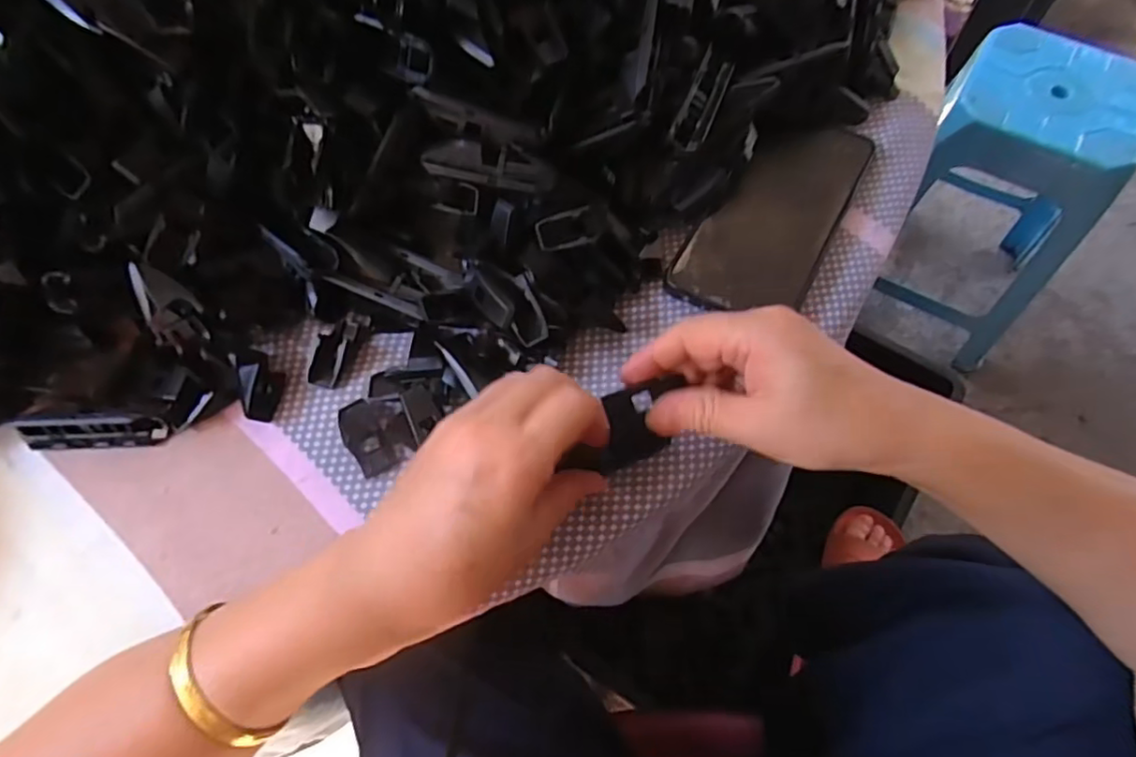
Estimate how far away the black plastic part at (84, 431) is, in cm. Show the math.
Opposite edges: (19, 433), (172, 427)
Real size across the view ≈ 7.8 cm
Size in pixels = √((172 - 19)² + (433 - 427)²) = 153 px
Focal length ≈ 600 px
Distance = focal length · real size / size in pixels = 600 · 7.8 / 153 = 30.6 cm
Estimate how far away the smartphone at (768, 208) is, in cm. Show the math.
Opposite edges: (814, 130), (726, 311)
Real size across the view ≈ 12.1 cm
Size in pixels = √((814 - 726)² + (311 - 130)²) = 201 px
Distance = focal length · real size / size in pixels = 600 · 12.1 / 201 = 36.1 cm
